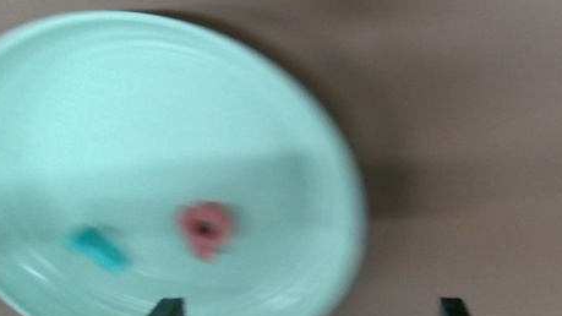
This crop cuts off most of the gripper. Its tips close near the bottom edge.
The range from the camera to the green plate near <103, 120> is 23.1 cm.
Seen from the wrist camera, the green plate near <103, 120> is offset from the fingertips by 10.7 cm left.
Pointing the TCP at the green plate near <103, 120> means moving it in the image up.
